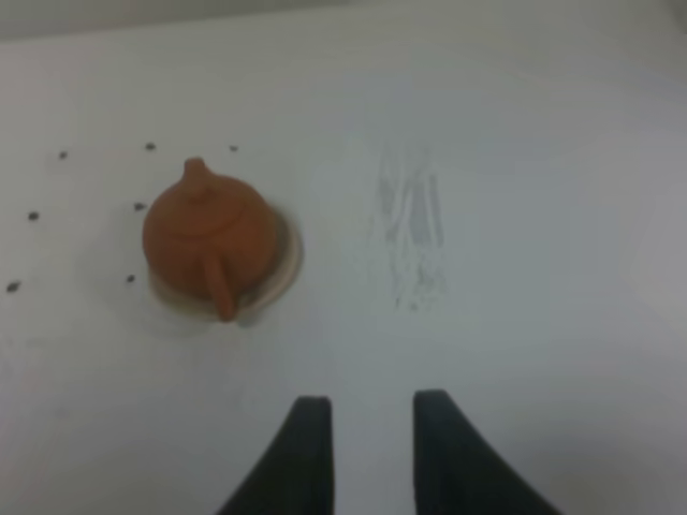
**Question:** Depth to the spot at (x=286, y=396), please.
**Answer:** 40.1 cm

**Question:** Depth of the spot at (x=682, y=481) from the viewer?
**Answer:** 34.4 cm

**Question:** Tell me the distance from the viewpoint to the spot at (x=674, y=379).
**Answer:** 38.0 cm

